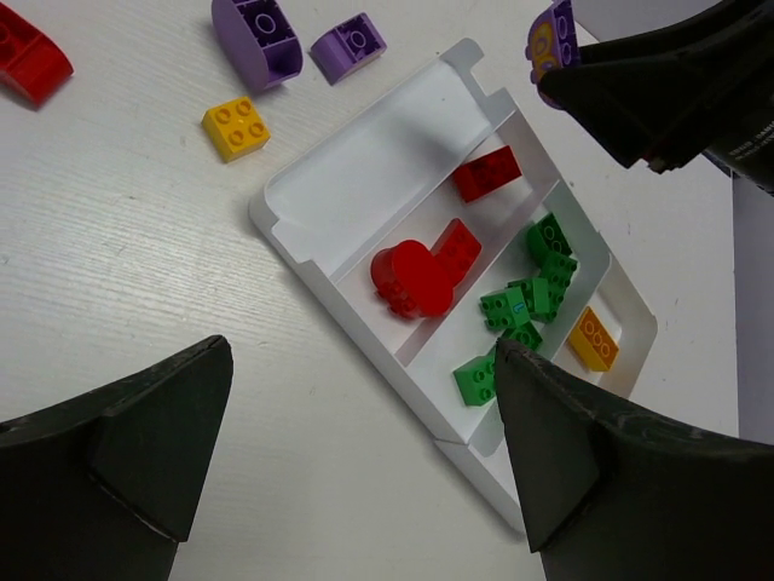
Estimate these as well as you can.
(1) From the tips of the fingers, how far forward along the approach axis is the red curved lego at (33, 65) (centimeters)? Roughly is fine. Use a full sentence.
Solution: In the gripper's forward direction, the gap from the tips to the red curved lego at (33, 65) measures 18 cm.
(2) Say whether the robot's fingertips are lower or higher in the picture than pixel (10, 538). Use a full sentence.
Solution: The robot's fingertips are higher in the picture.
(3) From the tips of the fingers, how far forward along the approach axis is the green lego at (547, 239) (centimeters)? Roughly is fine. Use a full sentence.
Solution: In the gripper's forward direction, the gap from the tips to the green lego at (547, 239) measures 25 cm.
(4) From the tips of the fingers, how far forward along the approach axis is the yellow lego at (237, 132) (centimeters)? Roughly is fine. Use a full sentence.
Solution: In the gripper's forward direction, the gap from the tips to the yellow lego at (237, 132) measures 20 cm.
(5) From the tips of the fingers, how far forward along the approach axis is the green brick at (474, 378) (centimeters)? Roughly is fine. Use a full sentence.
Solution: In the gripper's forward direction, the gap from the tips to the green brick at (474, 378) measures 11 cm.
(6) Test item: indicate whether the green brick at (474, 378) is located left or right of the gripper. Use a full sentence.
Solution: Horizontally, the green brick at (474, 378) is offset from the gripper to the right.
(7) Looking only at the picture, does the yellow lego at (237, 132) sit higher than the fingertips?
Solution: Yes.
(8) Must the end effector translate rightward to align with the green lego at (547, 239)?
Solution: yes
